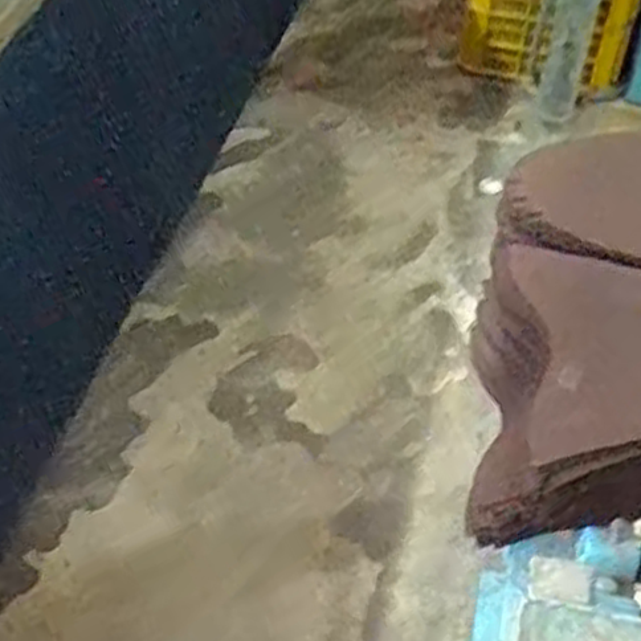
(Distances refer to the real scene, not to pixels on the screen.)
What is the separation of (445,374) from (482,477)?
2.736 ft

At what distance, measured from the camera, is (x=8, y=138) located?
1.156 m

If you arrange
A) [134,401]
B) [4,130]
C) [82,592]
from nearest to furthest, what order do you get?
[4,130] → [82,592] → [134,401]

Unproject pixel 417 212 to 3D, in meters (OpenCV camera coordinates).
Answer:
(0.200, -0.221, 1.948)

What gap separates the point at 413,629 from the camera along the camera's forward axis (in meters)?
1.435

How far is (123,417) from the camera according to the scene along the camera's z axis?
5.410 ft

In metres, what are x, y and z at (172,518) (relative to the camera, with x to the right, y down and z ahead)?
(-0.246, 0.330, 1.569)

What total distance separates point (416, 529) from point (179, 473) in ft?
1.356

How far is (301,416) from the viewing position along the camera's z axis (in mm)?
1670

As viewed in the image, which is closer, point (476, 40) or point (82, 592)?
point (82, 592)

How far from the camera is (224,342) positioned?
1767mm

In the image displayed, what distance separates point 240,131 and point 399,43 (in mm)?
454

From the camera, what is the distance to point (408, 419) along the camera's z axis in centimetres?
162.8

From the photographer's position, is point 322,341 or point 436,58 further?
point 436,58

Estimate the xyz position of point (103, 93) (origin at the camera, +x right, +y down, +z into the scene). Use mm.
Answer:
(-314, -329, 1374)

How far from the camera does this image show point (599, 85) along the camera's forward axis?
84.84 inches

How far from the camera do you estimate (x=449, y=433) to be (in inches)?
63.37

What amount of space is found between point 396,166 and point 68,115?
0.913 metres

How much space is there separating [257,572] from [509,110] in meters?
1.142

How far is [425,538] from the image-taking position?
150.7 centimetres

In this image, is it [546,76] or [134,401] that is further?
[546,76]

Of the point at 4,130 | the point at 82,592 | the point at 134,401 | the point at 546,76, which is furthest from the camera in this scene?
the point at 546,76

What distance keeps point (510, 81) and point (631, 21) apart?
283mm
